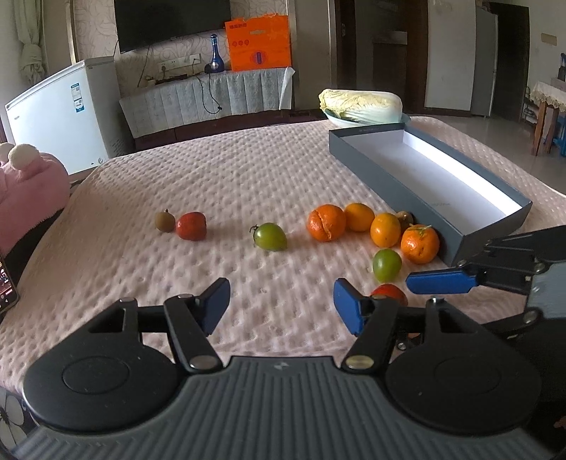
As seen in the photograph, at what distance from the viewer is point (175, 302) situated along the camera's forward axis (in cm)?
9.3

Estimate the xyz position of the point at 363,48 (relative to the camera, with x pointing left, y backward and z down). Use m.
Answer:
(-1.071, -2.835, -2.295)

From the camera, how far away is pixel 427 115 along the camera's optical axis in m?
2.340

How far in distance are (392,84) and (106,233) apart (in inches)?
134.75

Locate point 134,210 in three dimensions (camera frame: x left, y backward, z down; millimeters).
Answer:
(220, -349, -17)

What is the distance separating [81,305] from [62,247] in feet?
0.473

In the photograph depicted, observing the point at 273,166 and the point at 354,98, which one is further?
the point at 354,98

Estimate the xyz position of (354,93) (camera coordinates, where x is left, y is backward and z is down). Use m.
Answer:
(-0.166, -0.537, -0.291)

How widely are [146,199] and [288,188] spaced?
8.70 inches

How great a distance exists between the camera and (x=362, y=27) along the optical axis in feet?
8.660

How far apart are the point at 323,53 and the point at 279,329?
2.266 metres

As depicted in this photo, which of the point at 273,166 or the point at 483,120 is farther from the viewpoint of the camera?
the point at 483,120

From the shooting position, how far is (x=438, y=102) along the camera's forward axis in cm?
228.3

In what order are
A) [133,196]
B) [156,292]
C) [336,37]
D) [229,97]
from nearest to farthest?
[156,292]
[133,196]
[229,97]
[336,37]

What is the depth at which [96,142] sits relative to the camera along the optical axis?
4.521ft

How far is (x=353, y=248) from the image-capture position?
26.3 centimetres

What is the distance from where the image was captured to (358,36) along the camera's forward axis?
2.720 meters

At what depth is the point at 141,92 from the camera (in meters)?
1.470

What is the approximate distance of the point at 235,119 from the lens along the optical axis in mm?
1717

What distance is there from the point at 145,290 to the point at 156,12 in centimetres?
217.3

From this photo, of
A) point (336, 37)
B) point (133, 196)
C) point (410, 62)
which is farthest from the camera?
point (410, 62)

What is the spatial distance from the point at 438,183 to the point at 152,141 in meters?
1.868
